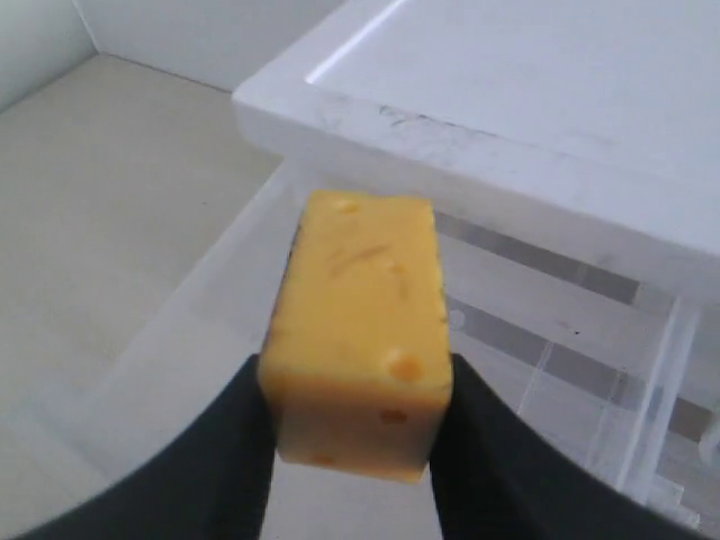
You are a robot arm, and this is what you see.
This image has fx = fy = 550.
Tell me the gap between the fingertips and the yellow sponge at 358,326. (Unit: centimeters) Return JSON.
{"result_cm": 2.7}
